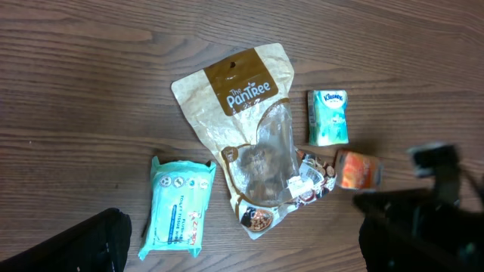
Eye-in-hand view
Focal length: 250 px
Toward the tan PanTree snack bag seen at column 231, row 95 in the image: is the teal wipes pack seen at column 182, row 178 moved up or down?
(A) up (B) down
(A)

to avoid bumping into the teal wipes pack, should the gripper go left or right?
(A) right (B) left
(A)

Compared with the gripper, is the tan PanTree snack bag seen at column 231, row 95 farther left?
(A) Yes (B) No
(A)

